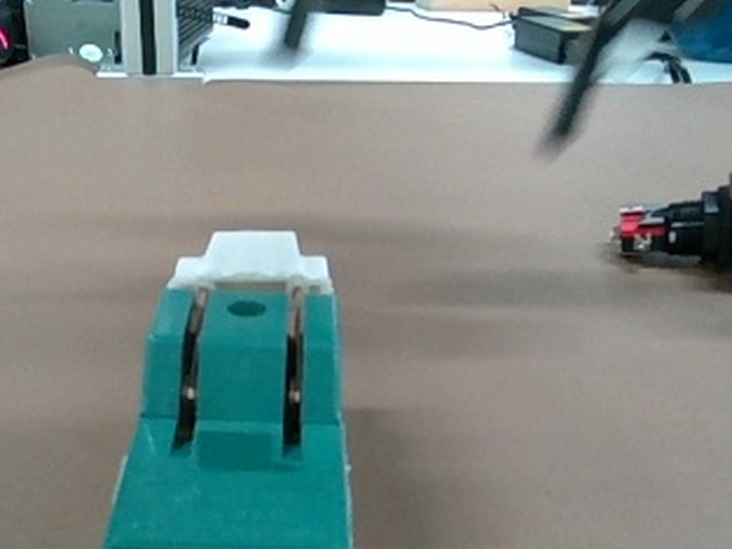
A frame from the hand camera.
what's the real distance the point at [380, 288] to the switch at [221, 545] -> I'd say 0.200 metres.
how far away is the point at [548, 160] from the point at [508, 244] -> 0.149 metres or so.
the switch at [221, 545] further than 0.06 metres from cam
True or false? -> true
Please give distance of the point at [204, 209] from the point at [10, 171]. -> The distance is about 0.119 metres.
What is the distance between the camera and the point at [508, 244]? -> 0.398 metres.
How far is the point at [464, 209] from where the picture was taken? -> 0.438 metres from the camera.
